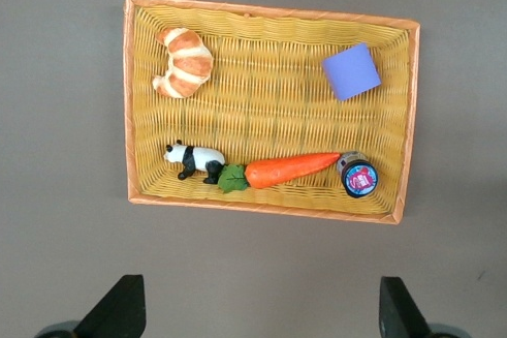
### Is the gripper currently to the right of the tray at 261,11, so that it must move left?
Yes.

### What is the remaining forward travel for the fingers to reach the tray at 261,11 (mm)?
Approx. 388 mm.

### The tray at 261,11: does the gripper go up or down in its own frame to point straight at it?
Up.

